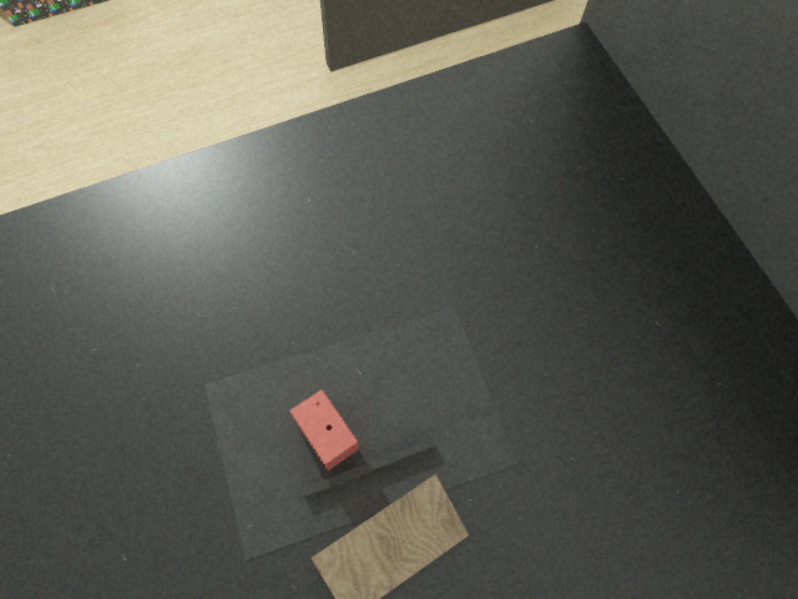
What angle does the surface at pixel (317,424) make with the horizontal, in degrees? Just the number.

0

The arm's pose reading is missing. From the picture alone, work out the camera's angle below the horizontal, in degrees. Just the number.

67

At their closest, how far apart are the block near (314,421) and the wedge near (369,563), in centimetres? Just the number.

7.2

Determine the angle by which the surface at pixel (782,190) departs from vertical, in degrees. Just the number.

0

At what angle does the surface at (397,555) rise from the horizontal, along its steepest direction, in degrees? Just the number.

28

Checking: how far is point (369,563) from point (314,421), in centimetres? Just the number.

16.0

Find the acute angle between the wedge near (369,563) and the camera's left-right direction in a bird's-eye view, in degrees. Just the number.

33

